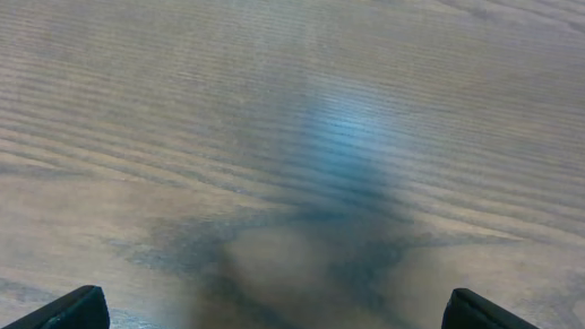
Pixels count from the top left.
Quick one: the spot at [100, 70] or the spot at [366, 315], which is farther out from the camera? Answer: spot at [100, 70]
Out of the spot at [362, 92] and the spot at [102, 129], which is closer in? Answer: spot at [102, 129]
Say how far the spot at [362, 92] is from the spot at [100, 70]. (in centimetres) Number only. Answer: 17.4
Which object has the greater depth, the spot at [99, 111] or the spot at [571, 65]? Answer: spot at [571, 65]
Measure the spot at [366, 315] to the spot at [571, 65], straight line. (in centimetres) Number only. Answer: 24.9
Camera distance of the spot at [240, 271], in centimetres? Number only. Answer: 18.8
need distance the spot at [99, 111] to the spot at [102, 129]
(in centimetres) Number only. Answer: 1.4
